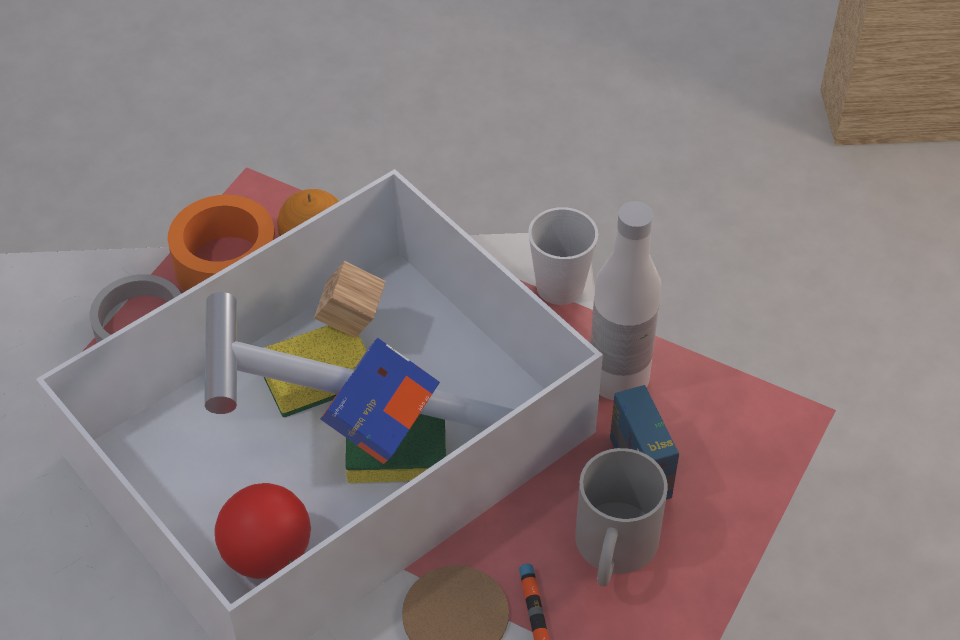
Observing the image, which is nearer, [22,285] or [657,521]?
[657,521]

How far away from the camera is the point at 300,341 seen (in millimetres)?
1553

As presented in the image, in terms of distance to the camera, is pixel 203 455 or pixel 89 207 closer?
pixel 203 455

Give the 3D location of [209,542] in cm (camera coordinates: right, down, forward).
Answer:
(-24.3, 20.0, 145.4)

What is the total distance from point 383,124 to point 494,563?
1.606m

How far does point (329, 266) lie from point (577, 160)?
1330mm

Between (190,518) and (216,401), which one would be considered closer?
(216,401)

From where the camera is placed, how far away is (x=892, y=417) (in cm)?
252.0

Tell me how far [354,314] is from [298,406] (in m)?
0.104

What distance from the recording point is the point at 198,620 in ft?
4.599

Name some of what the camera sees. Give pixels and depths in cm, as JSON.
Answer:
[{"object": "box", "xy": [380, 401], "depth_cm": 142.6}, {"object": "hammer", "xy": [300, 371], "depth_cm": 141.4}]

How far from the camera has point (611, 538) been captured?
137.1 centimetres

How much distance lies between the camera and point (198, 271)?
1.598 m

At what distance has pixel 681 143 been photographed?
2.901 meters

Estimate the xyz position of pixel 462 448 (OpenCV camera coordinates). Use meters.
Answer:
(-0.015, 0.109, 1.376)

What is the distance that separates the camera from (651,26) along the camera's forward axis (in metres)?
3.101

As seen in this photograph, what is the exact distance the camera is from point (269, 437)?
1526 mm

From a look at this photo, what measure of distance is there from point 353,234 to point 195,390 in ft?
0.710
